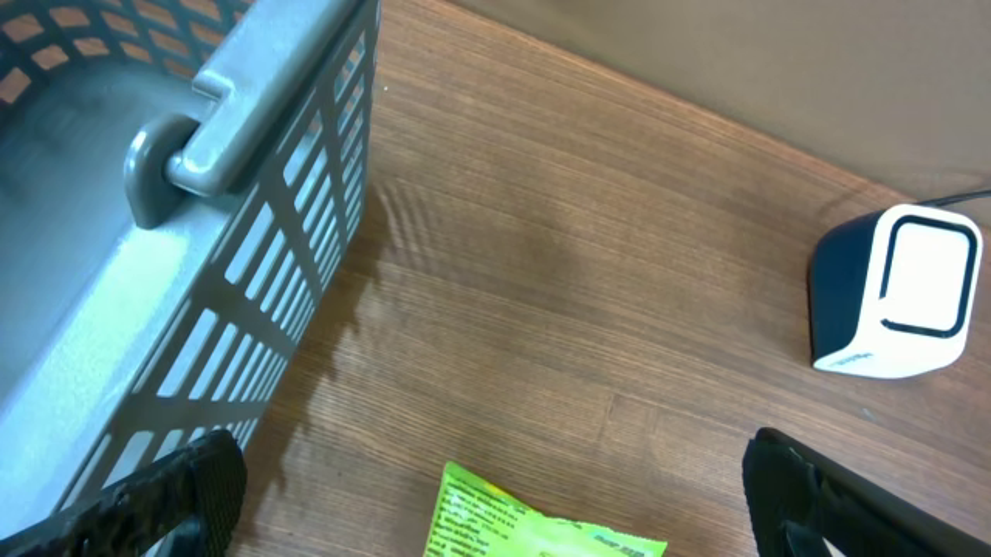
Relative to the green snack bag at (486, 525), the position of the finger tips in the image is higher.
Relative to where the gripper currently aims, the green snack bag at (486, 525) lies 7 millimeters left and 200 millimeters down.
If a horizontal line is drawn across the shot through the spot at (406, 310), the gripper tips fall below it.
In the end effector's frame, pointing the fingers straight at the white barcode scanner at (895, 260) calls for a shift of 286 millimeters right and 73 millimeters down.
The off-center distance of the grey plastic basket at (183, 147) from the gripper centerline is 74 millimeters left.
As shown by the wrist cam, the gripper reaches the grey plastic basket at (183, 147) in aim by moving up.
